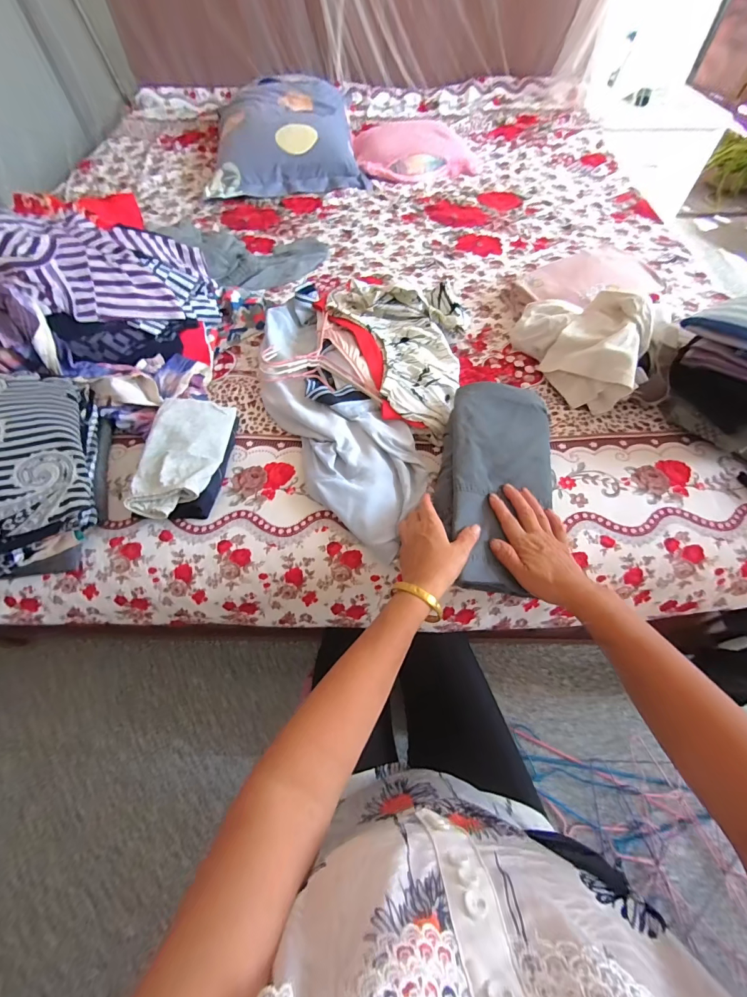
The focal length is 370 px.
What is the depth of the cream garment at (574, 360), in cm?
65.2
